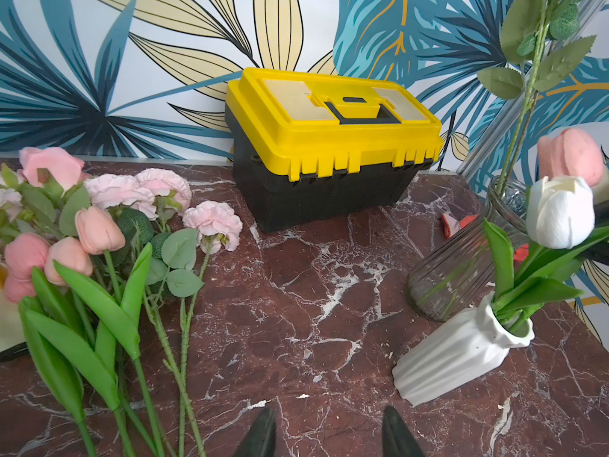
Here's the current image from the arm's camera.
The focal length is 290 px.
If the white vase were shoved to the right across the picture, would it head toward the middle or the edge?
The edge.
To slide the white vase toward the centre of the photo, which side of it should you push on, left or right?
Right.
